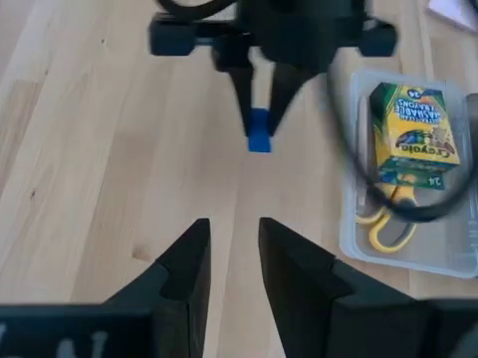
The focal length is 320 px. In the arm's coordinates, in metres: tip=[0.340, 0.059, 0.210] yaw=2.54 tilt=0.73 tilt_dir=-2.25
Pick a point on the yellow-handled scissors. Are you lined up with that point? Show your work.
Yellow-handled scissors: pixel (400, 194)
Going straight down, the gripper lands at: (202, 276)
Gap right in the picture ~ 0.214 m
Gap up in the picture ~ 0.085 m
Picture right, in the arm's axes = (cos(yaw), sin(yaw)) = (cos(2.54), sin(2.54)) = (-0.824, 0.566)
Picture up, in the arm's axes = (-sin(yaw), cos(yaw)) = (-0.566, -0.824)
Move = gap right * picture right + gap up * picture up = 0.214 * (-0.824, 0.566) + 0.085 * (-0.566, -0.824) = (-0.224, 0.051) m
Goal = tip + move = (0.340, 0.059) + (-0.224, 0.051) = (0.116, 0.110) m
Length of the move = sqrt((-0.224)**2 + 0.051**2) = 0.230 m
Lined up (within 0.02 m)? 0.230 >= 0.02, so no
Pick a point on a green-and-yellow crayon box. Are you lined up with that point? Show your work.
Green-and-yellow crayon box: pixel (416, 149)
Going straight down, the gripper lands at: (202, 276)
Gap right in the picture ~ 0.222 m
Gap up in the picture ~ 0.125 m
Picture right, in the arm's axes = (cos(yaw), sin(yaw)) = (cos(2.54), sin(2.54)) = (-0.824, 0.566)
Picture up, in the arm's axes = (-sin(yaw), cos(yaw)) = (-0.566, -0.824)
Move = gap right * picture right + gap up * picture up = 0.222 * (-0.824, 0.566) + 0.125 * (-0.566, -0.824) = (-0.254, 0.023) m
Goal = tip + move = (0.340, 0.059) + (-0.254, 0.023) = (0.086, 0.082) m
Length of the move = sqrt((-0.254)**2 + 0.023**2) = 0.255 m
Lined up (within 0.02 m)? 0.255 >= 0.02, so no
